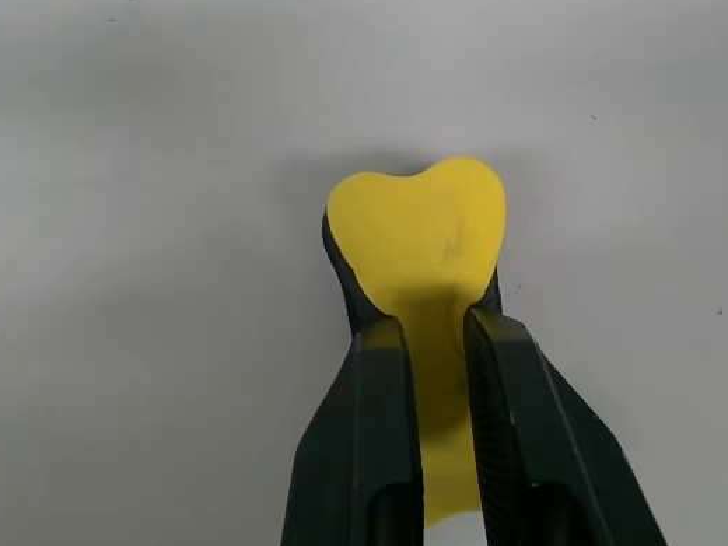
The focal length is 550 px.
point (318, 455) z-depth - 0.06 m
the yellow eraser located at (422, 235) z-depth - 0.10 m
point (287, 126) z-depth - 0.12 m
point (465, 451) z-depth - 0.10 m
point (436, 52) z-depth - 0.12 m
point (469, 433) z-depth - 0.10 m
